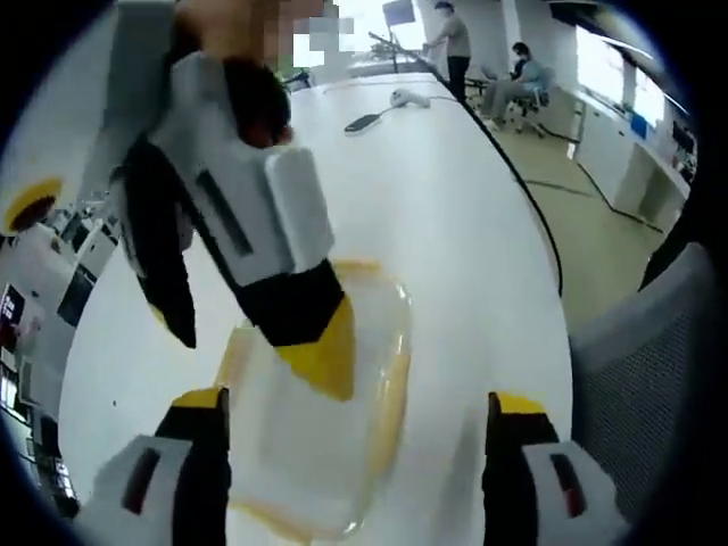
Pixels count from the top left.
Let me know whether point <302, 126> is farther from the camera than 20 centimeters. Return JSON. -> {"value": true}
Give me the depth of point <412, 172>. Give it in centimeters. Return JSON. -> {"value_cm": 34.1}
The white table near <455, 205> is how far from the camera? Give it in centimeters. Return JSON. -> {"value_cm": 28.4}
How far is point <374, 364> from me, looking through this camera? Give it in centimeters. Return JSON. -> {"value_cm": 19.4}
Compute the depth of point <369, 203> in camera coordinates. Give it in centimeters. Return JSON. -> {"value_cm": 31.3}
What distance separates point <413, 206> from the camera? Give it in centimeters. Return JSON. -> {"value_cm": 29.4}
